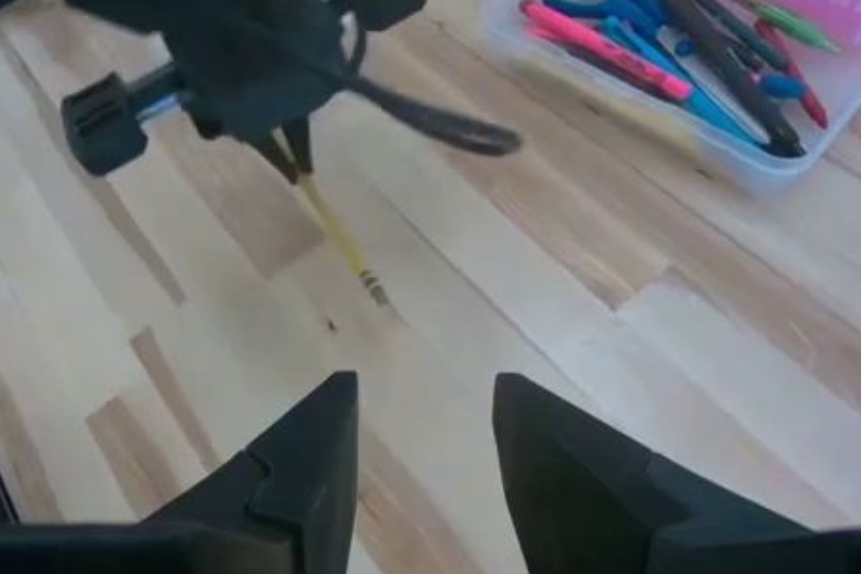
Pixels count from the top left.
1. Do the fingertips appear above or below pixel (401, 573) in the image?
The fingertips appear above pixel (401, 573) in the image.
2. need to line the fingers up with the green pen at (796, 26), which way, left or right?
My answer: right.
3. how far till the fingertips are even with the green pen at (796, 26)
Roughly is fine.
Estimated 32 centimetres.
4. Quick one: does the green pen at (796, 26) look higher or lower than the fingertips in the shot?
The green pen at (796, 26) is higher in the shot.
